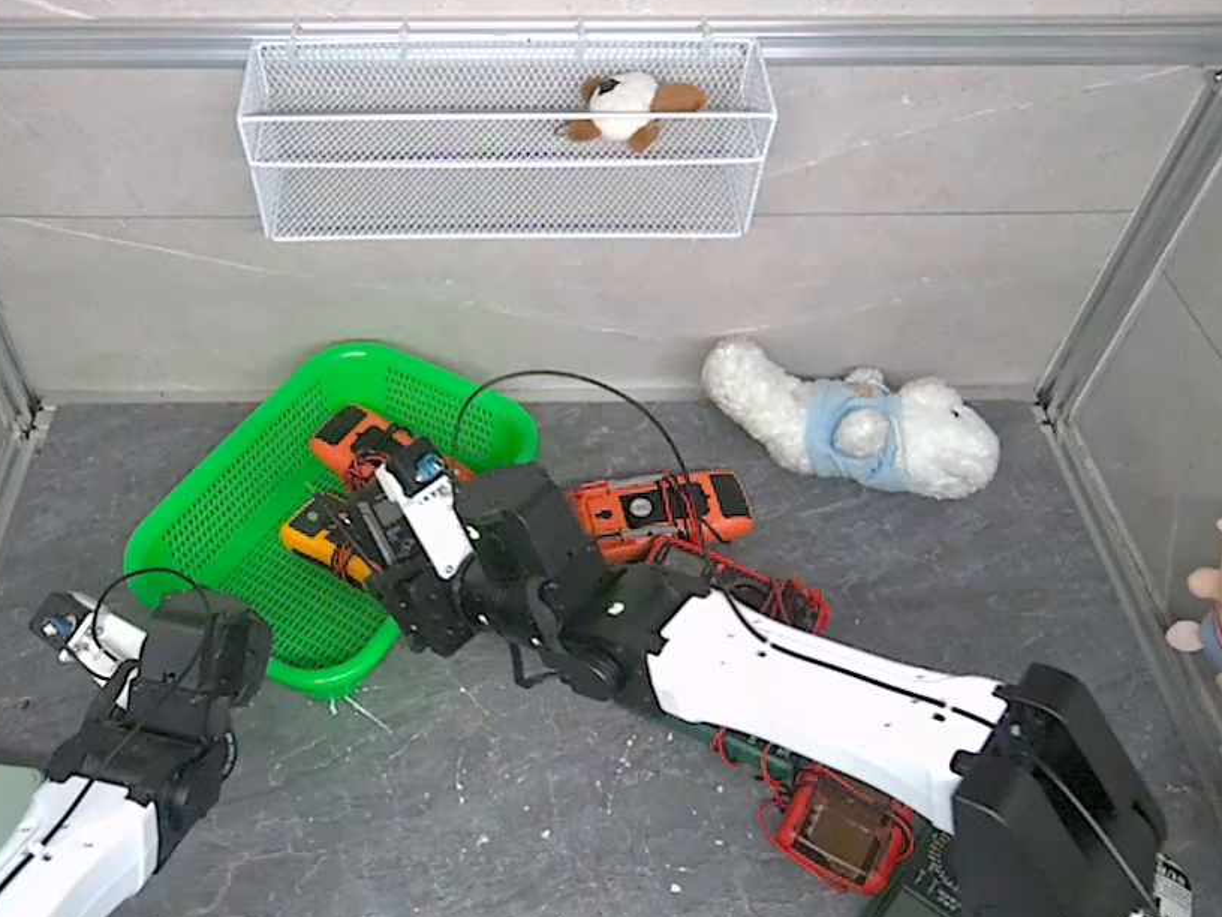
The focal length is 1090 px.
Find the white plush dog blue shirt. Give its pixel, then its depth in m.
(863, 429), 1.032 m
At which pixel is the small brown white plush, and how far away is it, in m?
(619, 107), 0.883 m
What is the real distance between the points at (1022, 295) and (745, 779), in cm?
61.3
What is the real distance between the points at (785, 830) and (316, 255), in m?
0.707
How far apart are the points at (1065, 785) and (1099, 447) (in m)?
0.833
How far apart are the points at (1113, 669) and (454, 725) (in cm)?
61.3
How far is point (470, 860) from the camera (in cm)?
89.7
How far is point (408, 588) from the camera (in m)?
0.754
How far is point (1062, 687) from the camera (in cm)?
51.0
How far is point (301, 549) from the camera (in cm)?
107.0
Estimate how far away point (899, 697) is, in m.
0.532
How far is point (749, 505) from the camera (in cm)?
110.1
